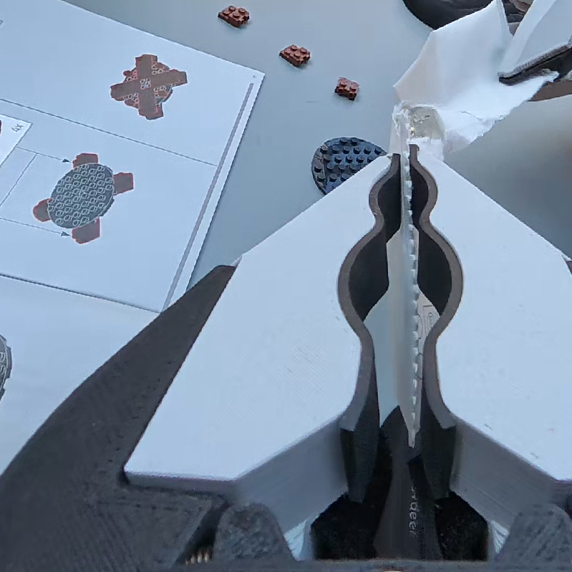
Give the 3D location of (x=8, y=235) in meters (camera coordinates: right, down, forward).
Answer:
(-0.125, -0.028, 0.307)

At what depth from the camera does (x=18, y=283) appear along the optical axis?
29.3 cm

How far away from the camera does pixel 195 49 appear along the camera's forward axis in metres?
0.401

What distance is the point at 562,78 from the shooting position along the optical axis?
0.188m

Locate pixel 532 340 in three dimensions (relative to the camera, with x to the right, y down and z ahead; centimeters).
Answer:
(3.5, 0.7, 7.8)

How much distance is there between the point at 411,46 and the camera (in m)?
0.469

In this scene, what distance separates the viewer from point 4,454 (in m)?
0.259

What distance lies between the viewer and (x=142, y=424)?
0.259 ft

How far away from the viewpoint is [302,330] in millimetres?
87

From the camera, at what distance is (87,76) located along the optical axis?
0.367m

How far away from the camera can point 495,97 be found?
180 millimetres

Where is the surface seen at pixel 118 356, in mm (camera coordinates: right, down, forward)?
(-21, 8, 89)
